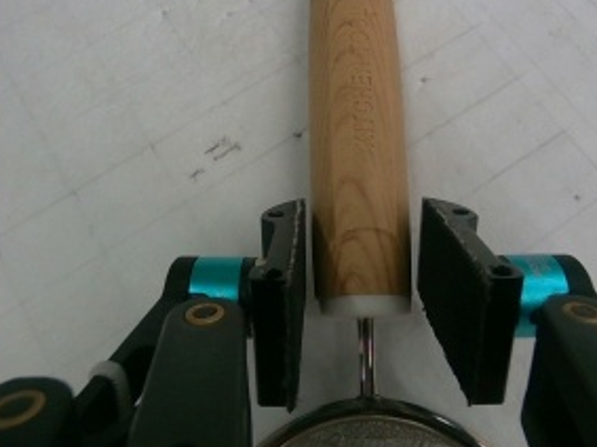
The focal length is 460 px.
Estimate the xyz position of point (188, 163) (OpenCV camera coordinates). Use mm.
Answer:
(-29, -16, 124)

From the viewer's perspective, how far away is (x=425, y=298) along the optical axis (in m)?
0.091

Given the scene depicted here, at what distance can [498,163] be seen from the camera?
0.385ft

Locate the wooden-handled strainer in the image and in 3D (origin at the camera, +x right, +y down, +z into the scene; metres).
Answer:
[359,148], at (0.012, -0.015, 0.091)

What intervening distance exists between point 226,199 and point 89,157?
0.040 meters

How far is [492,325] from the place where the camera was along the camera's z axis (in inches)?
2.66

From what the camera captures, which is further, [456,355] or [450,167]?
[450,167]

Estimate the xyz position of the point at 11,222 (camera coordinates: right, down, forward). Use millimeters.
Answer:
(-75, 0, 123)

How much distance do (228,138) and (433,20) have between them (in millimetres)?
68

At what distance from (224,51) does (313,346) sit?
0.279 feet

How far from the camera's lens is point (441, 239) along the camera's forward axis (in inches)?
3.24

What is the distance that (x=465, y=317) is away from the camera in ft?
0.240

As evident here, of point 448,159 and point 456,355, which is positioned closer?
point 456,355

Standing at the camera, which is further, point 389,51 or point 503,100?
point 503,100

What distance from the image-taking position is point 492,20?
0.128 metres

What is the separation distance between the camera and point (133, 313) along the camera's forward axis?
0.376 ft

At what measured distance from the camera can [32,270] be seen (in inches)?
4.69
